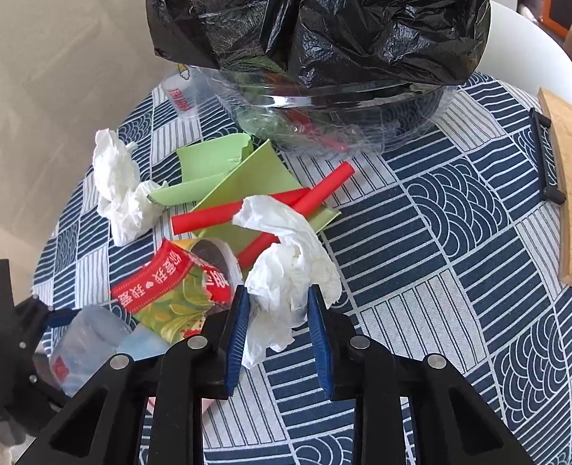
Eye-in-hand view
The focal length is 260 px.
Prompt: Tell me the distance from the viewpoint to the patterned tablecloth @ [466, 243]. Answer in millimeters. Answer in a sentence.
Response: The photo places the patterned tablecloth @ [466, 243] at a depth of 157 mm.

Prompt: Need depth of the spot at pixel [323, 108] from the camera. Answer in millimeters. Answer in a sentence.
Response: In camera coordinates, the spot at pixel [323, 108] has a depth of 142 mm.

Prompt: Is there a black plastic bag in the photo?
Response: Yes, there is a black plastic bag at the top of the photo.

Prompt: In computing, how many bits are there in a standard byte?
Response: Eight bits

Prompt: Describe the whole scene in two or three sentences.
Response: A robot gripper reaches over a table covered with a navy and white patterned cloth, where crumpled white tissues, red sticks, green pieces and a red and green food wrapper lie in a pile. Behind the pile is a clear plastic container with a black plastic bag over it. Clear plastic items also lie near the left edge.

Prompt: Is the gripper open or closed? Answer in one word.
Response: Open

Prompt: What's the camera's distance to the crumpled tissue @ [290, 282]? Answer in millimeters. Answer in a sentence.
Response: From the viewpoint of this photo, the crumpled tissue @ [290, 282] is 117 mm away.

